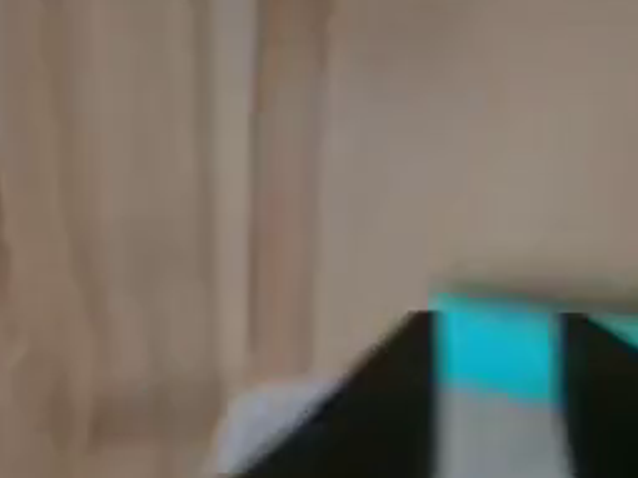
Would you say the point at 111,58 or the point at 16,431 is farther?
the point at 16,431

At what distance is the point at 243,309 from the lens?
165mm

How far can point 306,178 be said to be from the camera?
0.486ft

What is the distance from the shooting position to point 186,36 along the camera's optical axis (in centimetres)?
13.5

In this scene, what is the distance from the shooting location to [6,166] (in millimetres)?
149

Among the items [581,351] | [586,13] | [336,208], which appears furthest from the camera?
[336,208]

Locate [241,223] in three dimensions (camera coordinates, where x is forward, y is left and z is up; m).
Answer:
(0.154, 0.014, 0.003)

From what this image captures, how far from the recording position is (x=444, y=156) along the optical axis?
0.145 meters

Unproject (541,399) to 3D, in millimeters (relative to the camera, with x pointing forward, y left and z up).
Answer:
(159, -45, -32)

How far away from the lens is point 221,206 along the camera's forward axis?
0.152m

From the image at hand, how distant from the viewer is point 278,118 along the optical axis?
14.2 cm

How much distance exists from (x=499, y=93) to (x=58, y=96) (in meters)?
0.074

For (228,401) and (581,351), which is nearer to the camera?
(581,351)

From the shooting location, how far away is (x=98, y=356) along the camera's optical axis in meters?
0.172

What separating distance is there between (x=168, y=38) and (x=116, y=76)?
1.1 cm

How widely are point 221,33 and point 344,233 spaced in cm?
4.3

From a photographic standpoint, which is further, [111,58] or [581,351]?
[111,58]

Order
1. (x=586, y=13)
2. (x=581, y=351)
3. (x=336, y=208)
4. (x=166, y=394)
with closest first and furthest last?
(x=581, y=351) < (x=586, y=13) < (x=336, y=208) < (x=166, y=394)

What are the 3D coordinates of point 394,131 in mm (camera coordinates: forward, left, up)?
(142, -14, 19)

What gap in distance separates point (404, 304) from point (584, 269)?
0.121 ft

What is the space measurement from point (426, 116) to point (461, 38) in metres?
0.015

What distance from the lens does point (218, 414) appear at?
0.180 m

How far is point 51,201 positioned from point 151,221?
0.017m
